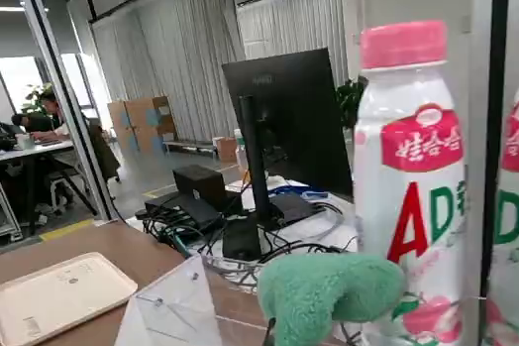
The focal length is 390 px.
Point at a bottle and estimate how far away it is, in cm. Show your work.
Location: (409, 187)
Opposite edges: (355, 204), (464, 201)
Apparent span = √((464 − 355)² + (204 − 201)²) = 109 px
Actual span ≈ 5.5 cm
Distance = focal length × actual span ÷ apparent span = 390 × 5.5 ÷ 109 = 19.7 cm
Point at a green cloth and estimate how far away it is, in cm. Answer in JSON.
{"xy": [308, 290], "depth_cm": 13.5}
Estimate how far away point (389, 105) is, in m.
0.178
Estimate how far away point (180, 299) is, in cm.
34.7
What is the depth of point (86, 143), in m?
1.091
